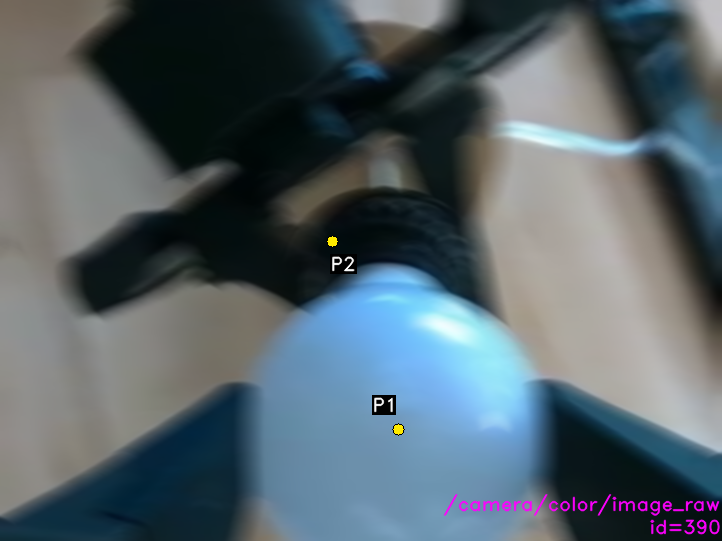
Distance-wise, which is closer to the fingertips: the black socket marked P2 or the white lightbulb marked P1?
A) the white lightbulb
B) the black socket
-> A
